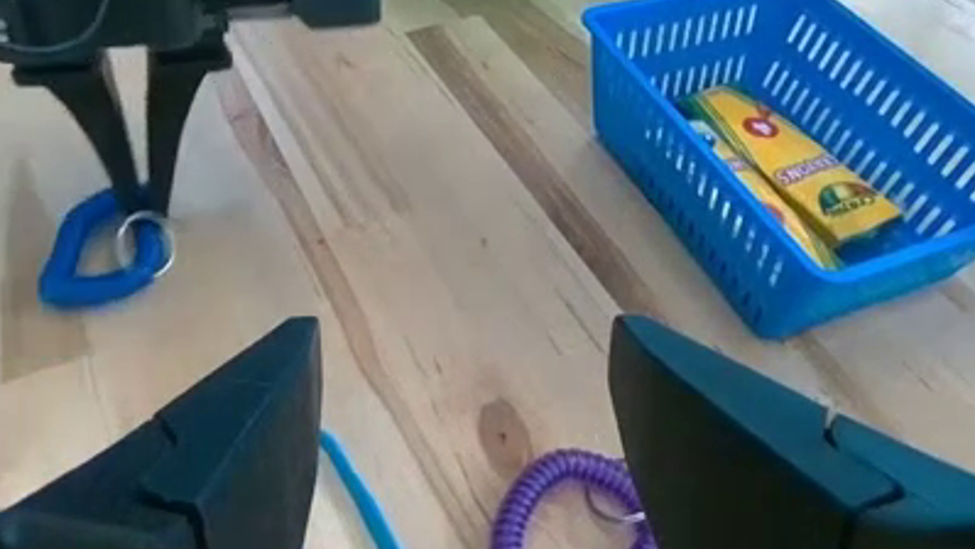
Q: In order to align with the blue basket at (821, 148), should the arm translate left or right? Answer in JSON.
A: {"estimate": "right"}
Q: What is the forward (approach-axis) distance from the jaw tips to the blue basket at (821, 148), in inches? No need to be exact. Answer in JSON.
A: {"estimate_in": 9}
